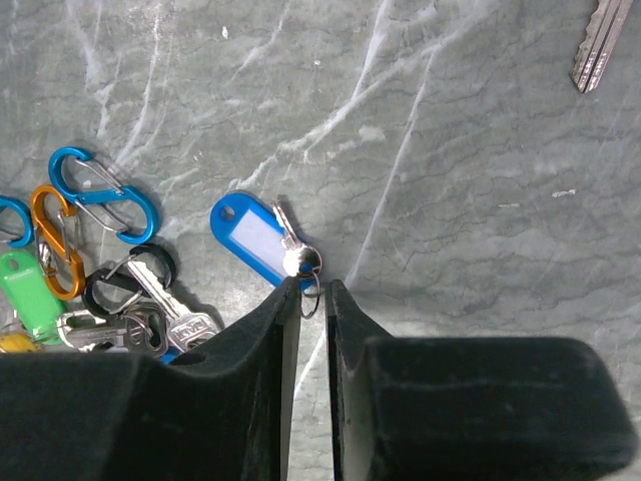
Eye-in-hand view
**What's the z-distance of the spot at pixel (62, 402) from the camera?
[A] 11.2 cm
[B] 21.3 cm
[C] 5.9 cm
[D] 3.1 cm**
D

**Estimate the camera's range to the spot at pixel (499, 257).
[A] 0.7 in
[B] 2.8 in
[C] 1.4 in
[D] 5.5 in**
D

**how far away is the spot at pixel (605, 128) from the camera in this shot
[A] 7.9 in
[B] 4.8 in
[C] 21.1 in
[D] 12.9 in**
B

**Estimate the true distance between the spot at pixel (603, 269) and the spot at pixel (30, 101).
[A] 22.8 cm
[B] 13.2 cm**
A

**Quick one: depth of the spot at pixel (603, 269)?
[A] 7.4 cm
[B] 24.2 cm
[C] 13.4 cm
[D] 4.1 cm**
C

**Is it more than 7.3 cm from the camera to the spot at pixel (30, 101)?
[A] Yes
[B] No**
A

